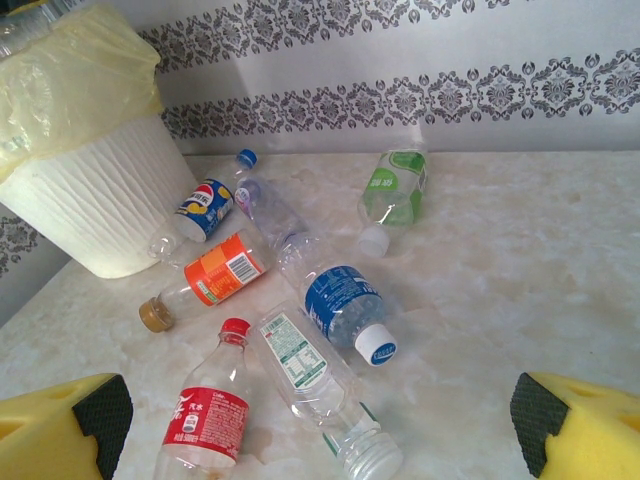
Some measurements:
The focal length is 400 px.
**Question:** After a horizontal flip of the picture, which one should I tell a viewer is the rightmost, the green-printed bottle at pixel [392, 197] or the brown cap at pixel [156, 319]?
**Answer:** the brown cap

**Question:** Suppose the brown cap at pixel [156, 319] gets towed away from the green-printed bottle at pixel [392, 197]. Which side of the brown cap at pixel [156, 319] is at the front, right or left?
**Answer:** left

